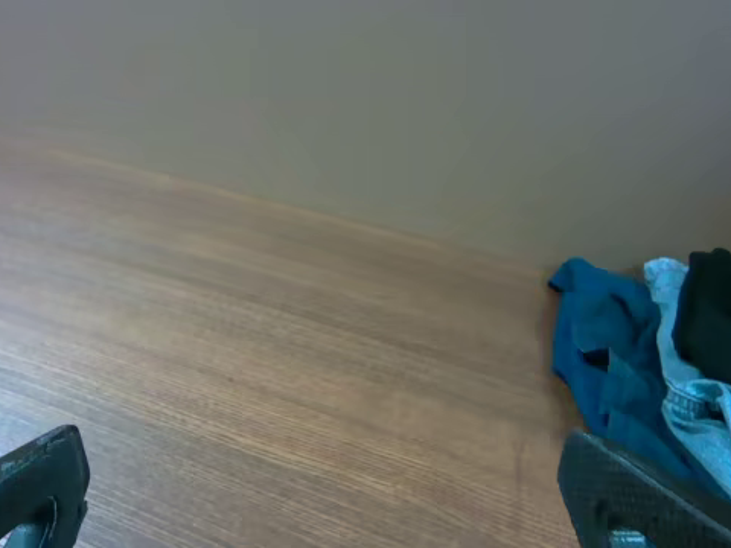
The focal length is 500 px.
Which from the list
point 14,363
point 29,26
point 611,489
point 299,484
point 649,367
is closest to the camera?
point 611,489

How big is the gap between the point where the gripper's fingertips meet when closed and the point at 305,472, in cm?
22.2

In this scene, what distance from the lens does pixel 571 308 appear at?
0.491m

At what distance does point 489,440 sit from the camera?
13.76 inches

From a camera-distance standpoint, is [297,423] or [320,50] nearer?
[297,423]

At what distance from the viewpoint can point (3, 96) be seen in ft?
2.149

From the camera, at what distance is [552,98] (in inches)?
20.60

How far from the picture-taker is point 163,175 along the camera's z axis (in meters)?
0.653

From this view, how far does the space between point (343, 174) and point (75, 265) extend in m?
0.317

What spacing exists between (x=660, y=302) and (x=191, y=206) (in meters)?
0.508

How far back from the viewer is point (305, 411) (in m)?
0.339

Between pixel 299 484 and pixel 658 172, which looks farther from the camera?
pixel 658 172

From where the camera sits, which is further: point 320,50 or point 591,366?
point 320,50

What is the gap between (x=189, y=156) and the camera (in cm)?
64.1

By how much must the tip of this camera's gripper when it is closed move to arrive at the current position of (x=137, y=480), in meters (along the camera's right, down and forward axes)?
(-0.122, 0.082, 0.175)

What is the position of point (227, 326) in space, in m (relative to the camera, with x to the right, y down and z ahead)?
(-0.115, 0.044, 0.404)

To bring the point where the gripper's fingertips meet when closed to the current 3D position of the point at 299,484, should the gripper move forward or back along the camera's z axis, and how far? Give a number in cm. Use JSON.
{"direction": "forward", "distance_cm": 19.5}

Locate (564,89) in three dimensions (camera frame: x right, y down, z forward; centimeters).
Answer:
(20.3, -19.0, 51.7)

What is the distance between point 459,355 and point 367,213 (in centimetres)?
26.0

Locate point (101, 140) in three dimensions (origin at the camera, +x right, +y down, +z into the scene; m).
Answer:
(-0.365, -0.184, 0.657)

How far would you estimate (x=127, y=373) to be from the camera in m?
0.337

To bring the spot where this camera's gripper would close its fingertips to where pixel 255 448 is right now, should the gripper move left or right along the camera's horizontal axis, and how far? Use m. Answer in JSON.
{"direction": "left", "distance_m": 0.063}

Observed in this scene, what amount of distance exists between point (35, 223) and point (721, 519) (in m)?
0.579

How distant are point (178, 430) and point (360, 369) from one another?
0.144 meters

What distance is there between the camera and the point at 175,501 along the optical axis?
264 millimetres

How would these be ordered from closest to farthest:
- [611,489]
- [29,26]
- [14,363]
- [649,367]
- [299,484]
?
[611,489] < [299,484] < [14,363] < [649,367] < [29,26]

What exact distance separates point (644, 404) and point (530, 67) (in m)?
0.343
